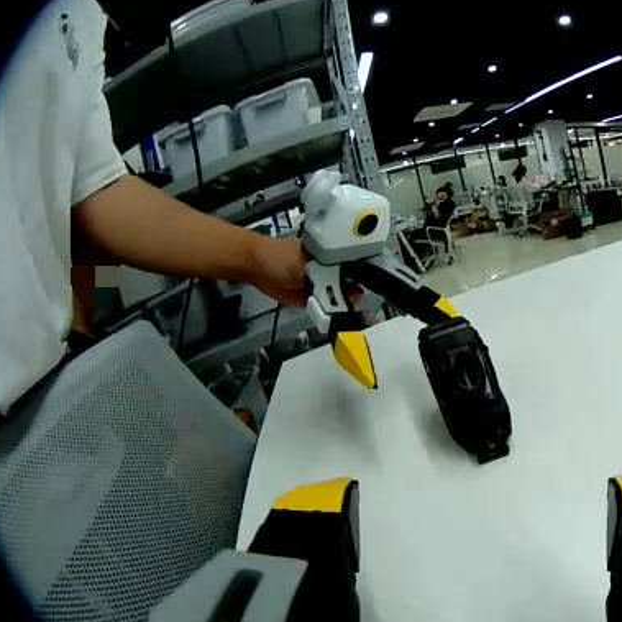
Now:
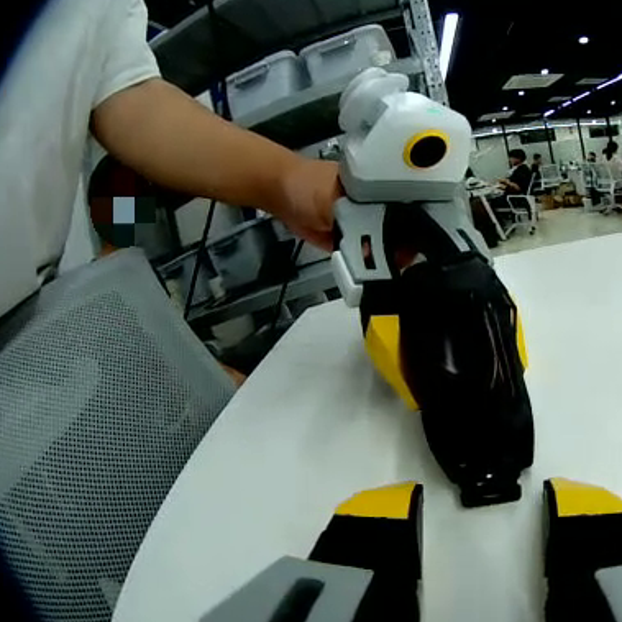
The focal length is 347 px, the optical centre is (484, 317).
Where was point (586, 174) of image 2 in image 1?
[498, 198]
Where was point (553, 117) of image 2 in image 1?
[463, 144]
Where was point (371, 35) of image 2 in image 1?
[301, 89]
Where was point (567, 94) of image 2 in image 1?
[476, 121]
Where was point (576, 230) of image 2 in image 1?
[494, 255]
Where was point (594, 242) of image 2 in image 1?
[525, 276]
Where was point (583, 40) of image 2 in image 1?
[492, 68]
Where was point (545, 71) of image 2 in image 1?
[455, 101]
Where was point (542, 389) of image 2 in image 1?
[506, 394]
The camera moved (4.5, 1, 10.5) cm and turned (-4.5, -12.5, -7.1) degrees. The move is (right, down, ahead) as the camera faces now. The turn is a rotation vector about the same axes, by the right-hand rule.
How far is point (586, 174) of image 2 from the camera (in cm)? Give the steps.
Same point in image 1: (498, 198)
Lens distortion: too large to triangulate
Depth by eye ≈ 477.3 cm
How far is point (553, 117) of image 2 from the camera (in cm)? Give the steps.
Same point in image 1: (463, 144)
Lens distortion: too large to triangulate
Depth by eye ≈ 513.2 cm
